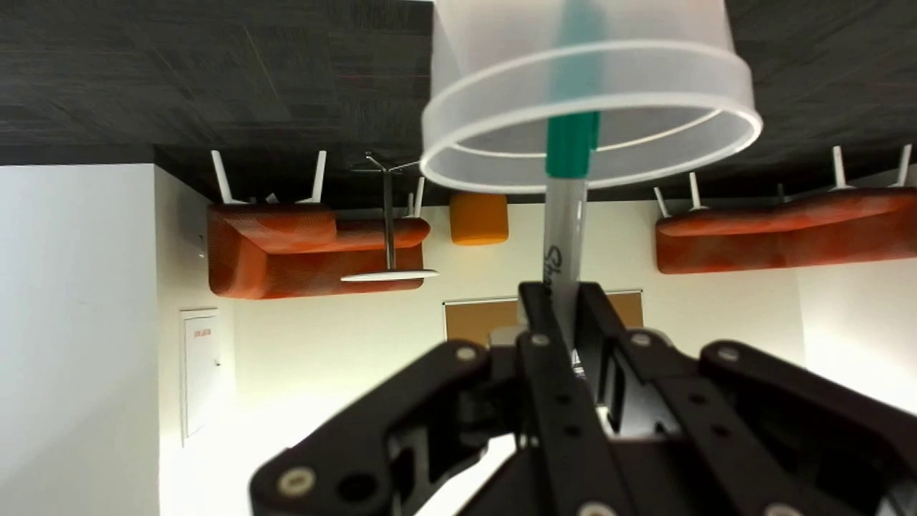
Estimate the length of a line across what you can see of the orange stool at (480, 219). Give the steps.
Real span ≈ 46.0 cm
Edges: (450, 219), (507, 219)
Span in pixels = 507 - 450 = 57 px
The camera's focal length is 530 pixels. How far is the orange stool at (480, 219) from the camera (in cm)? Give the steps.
Distance = focal length × real span / span in pixels = 530 × 46.0 / 57 = 427.7 cm
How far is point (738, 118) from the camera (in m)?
0.14
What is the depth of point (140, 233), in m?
2.71
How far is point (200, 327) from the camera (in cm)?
330.4
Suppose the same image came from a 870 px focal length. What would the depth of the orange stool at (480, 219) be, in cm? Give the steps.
Distance = focal length × real span / span in pixels = 870 × 46.0 / 57 = 702.1 cm
